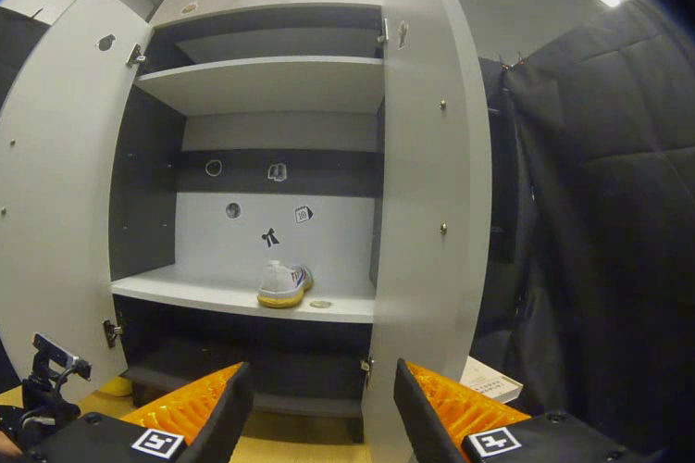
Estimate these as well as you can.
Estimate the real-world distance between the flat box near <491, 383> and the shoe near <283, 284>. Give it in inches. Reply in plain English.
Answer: The flat box near <491, 383> and the shoe near <283, 284> sit about 22.5 inches from each other.
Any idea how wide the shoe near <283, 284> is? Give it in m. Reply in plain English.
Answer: A grasp on the shoe near <283, 284> requires a jaw opening of about 0.074 metres.
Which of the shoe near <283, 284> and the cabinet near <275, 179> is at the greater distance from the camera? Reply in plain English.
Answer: Measured from the camera, the farther of the shoe near <283, 284> and the cabinet near <275, 179> is the cabinet.
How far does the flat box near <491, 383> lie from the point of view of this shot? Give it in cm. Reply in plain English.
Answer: Looking through the camera, the flat box near <491, 383> is about 55.1 centimetres away.
